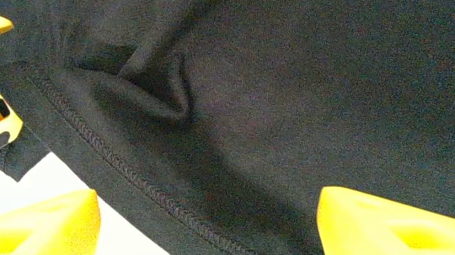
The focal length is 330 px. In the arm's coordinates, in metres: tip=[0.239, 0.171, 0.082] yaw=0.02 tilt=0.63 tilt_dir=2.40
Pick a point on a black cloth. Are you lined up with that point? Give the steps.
Black cloth: pixel (229, 48)
Going straight down, the gripper lands at: (276, 150)
Gap right in the image ≈ -0.022 m
Gap up in the image ≈ 0.047 m
Image right, in the arm's axes = (cos(yaw), sin(yaw)) = (cos(0.02), sin(0.02)) = (1.000, 0.020)
Image up, in the arm's axes = (-sin(yaw), cos(yaw)) = (-0.020, 1.000)
Move = gap right × image right + gap up × image up = -0.022 × (1.000, 0.020) + 0.047 × (-0.020, 1.000) = (-0.023, 0.047) m
Goal = tip + move = (0.239, 0.171) + (-0.023, 0.047) = (0.216, 0.218) m
Distance to move = √((-0.023)² + 0.047²) = 0.052 m
Lined up (within 0.02 m)? 0.052 ≥ 0.02, so no
